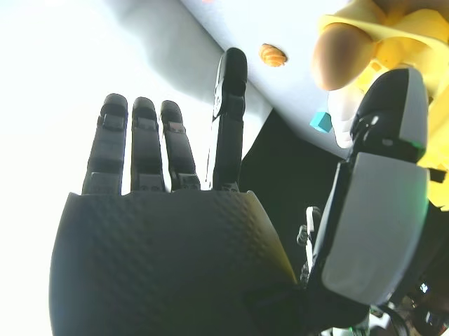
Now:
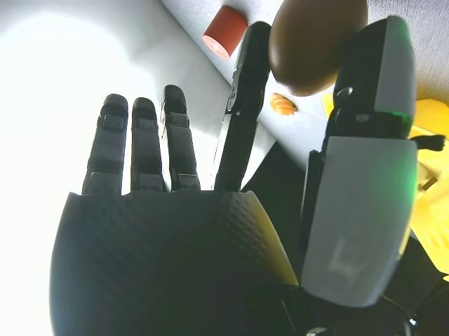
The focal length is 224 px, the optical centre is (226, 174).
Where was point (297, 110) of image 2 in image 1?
[286, 59]
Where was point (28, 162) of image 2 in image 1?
[31, 131]
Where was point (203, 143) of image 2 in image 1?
[200, 111]
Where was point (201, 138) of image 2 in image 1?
[197, 106]
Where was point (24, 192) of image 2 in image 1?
[31, 162]
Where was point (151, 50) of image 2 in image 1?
[137, 11]
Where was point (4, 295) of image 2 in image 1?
[24, 264]
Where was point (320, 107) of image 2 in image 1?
[309, 49]
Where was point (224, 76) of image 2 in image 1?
[212, 36]
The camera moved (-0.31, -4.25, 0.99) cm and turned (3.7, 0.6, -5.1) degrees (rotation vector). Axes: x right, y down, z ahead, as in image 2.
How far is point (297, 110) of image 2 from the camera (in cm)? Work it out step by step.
Match in image 1: (286, 59)
Lens distortion: small
Corrected for the turn = (286, 59) rotated by (-3.7, -0.6, 5.1) degrees = (291, 82)
Shift in y = 82 − 110 = -28 px
Pixels from centre = 82 − 174 = -92 px
Depth = (focal length × move down − pixels from centre × move ahead) / shift = (224 × (-4.25) − (-92) × 0.99) / (-28) = (-952 − (-91.08)) / (-28) = -860.92 / (-28) = 30.7 cm
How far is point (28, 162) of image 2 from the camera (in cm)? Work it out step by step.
Match in image 1: (31, 131)
Lens distortion: too large to triangulate
Depth ≈ 25.0 cm
